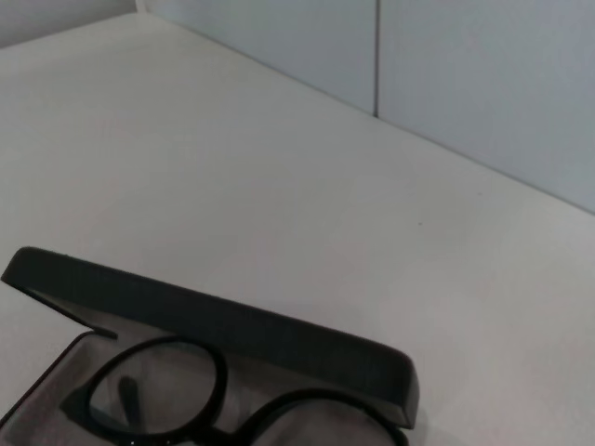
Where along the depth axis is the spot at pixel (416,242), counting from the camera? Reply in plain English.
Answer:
The spot at pixel (416,242) has a depth from the camera of 445 millimeters.
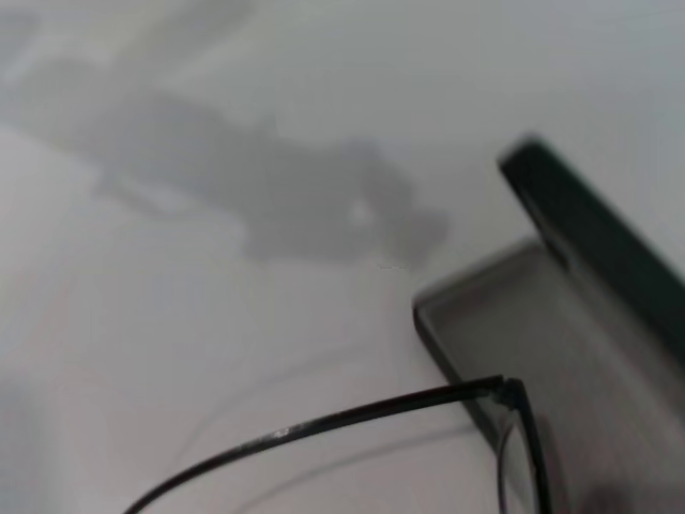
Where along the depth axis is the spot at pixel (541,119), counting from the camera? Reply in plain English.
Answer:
The spot at pixel (541,119) has a depth from the camera of 290 millimeters.
